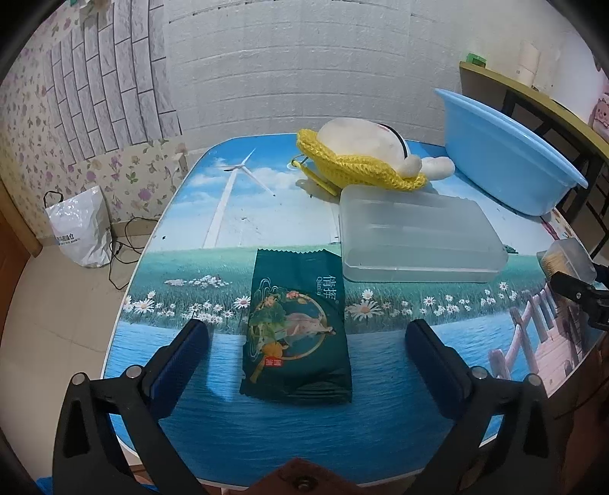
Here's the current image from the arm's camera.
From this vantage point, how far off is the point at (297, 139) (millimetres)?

146 millimetres

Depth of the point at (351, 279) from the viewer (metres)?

0.132 metres

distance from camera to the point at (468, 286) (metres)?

0.130 metres

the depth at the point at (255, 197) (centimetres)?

19.1 centimetres

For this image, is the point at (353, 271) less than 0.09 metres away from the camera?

Nope

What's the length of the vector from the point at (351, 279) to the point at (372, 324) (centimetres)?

2.9 centimetres

